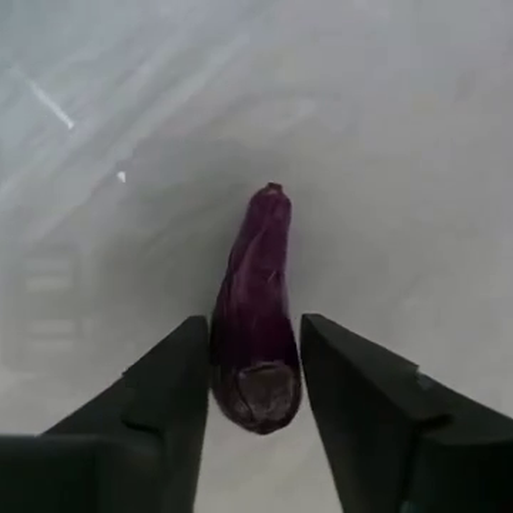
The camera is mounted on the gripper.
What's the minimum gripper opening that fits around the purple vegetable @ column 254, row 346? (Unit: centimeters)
~1.6 cm.

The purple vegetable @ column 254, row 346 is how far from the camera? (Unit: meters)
~0.093 m.

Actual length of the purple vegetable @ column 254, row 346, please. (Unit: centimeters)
~4.6 cm.

